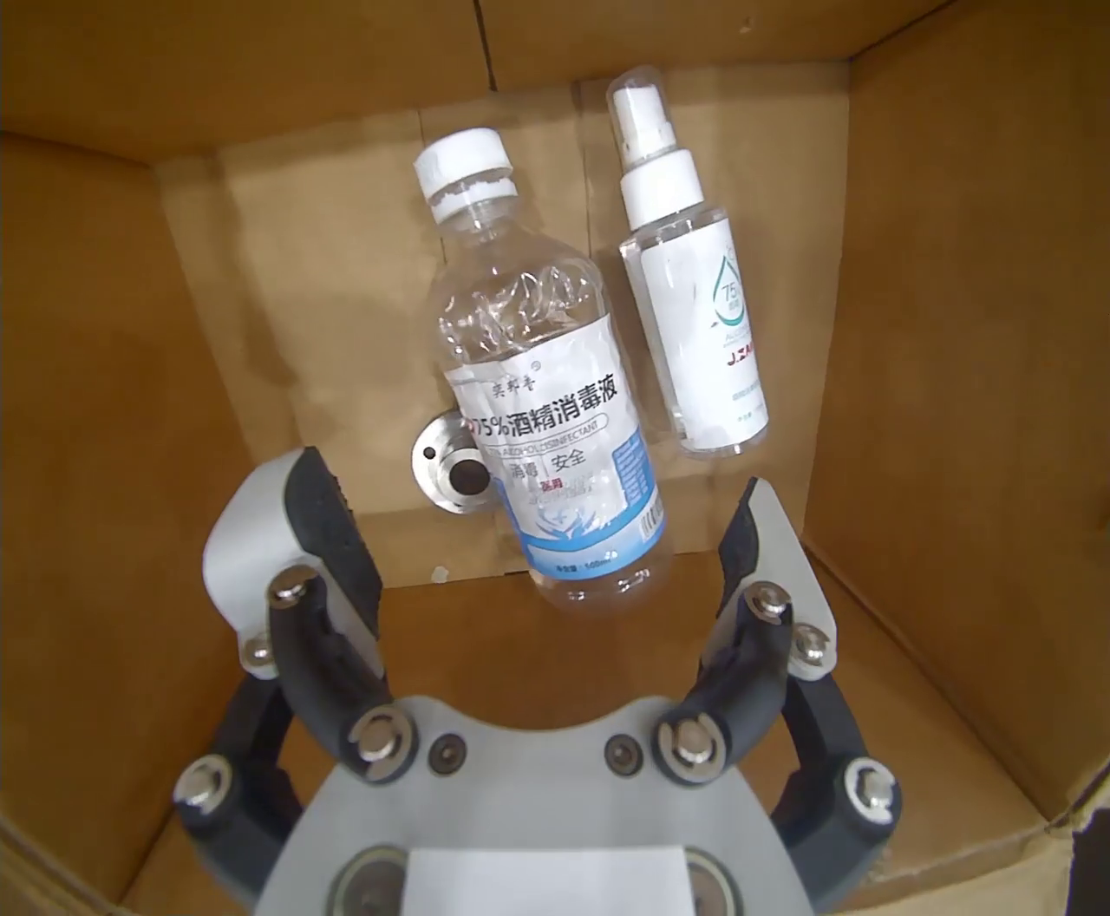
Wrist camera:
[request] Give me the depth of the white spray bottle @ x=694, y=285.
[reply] I'd estimate 0.151 meters.
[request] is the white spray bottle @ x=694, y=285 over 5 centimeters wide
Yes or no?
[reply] no
